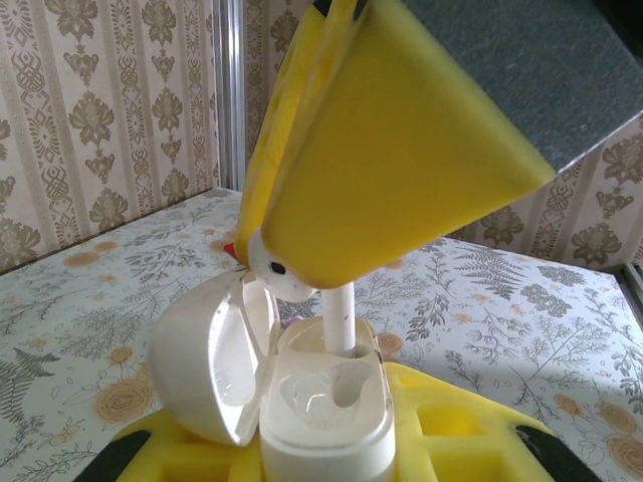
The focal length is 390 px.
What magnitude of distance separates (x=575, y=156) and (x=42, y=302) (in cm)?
50.3

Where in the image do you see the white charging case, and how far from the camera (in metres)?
(327, 422), 0.056 metres

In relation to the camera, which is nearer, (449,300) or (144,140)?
(449,300)

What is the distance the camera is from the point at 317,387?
0.07m

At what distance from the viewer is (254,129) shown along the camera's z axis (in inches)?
31.03

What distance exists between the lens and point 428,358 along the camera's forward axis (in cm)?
38.1

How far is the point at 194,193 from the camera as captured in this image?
76.5cm

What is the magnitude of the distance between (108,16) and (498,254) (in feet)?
2.15

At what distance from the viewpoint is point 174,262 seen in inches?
20.30

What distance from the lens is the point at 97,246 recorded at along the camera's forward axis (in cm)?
53.8

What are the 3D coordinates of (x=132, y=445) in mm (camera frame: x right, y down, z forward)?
(-29, 31, 58)

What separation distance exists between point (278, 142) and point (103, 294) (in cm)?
43.8

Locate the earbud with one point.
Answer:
(276,266)

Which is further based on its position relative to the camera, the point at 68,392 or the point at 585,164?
the point at 585,164

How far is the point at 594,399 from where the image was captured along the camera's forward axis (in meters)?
0.35

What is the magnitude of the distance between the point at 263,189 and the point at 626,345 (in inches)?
19.52

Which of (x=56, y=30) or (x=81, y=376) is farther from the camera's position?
(x=56, y=30)

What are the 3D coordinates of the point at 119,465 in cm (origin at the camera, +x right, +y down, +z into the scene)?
(-2.9, 3.1, 5.4)

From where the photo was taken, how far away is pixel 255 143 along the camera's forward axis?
79.6 cm
